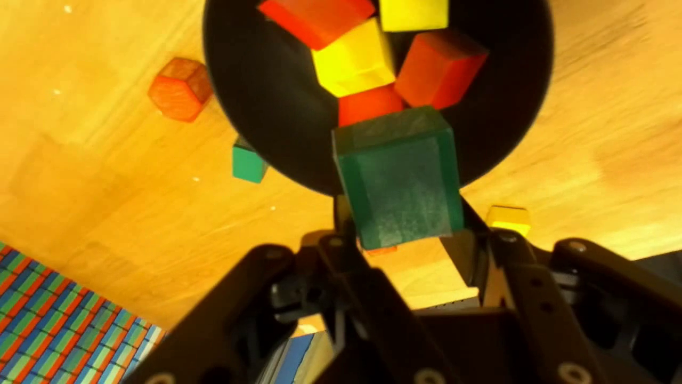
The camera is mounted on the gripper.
Which sits closer to the camera, the yellow block at pixel (355, 58) or the green block at pixel (405, 186), in this frame?
[a] the green block
[b] the yellow block
a
How wide must the gripper open to fit around the yellow block at pixel (355, 58)?
[a] 12.6 centimetres
[b] 2.4 centimetres
[c] 7.3 centimetres
[d] 4.2 centimetres
d
What's the distance from my viewpoint to the red block at pixel (439, 69)?
[a] 20.6 centimetres
[b] 14.4 centimetres
a
How far is the red block at pixel (439, 69) to the yellow block at pixel (355, 58)?
[a] 10.0 centimetres
[b] 0.9 centimetres
[c] 4.6 centimetres
[d] 2.1 centimetres
c
